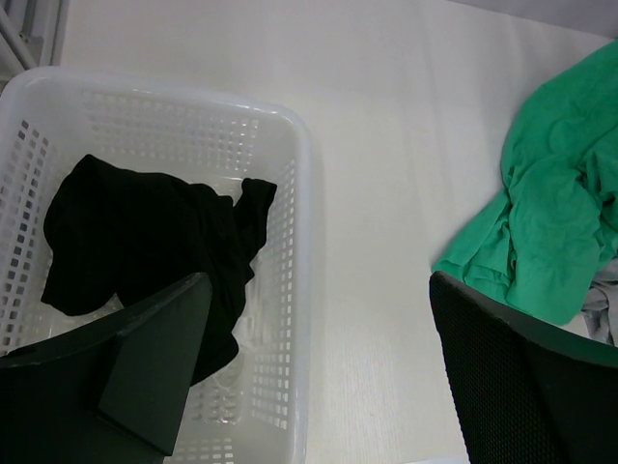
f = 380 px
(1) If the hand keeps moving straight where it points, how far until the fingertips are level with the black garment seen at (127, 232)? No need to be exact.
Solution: 11 cm
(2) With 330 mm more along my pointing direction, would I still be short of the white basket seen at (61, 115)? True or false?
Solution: False
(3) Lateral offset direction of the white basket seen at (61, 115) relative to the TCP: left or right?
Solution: Left
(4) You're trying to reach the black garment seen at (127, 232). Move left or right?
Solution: Left
